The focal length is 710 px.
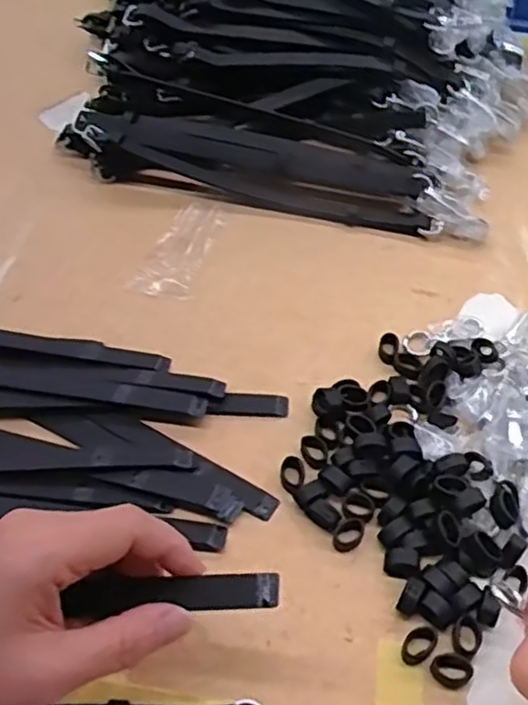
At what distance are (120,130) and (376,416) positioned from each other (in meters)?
0.327

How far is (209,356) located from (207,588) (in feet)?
0.645

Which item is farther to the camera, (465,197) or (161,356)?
(465,197)

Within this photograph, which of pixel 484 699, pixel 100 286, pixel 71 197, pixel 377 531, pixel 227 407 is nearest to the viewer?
pixel 484 699

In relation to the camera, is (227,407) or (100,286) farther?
(100,286)

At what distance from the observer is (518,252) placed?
0.556 meters

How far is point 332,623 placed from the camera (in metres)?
0.384

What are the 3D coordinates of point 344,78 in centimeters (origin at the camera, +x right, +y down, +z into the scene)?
(7.2, -24.4, 62.1)

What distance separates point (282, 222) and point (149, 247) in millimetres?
106

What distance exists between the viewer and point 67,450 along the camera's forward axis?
43.7cm

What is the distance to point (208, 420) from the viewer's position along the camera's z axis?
45.9cm

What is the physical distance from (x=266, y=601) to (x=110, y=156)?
1.294 feet

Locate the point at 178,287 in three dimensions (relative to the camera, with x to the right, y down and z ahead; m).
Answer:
(-0.060, -0.048, 0.528)

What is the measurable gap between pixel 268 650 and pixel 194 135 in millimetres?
410

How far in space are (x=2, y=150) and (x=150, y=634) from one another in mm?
848

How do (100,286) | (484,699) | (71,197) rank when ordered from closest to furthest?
(484,699) < (100,286) < (71,197)

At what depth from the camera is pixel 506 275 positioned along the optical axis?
542 mm

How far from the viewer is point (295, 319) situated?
0.509m

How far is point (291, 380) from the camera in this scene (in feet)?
1.576

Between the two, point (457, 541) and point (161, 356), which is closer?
point (457, 541)

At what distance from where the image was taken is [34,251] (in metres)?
0.540

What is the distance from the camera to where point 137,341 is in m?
0.498

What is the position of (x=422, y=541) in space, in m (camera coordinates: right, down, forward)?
(0.090, 0.107, 0.398)
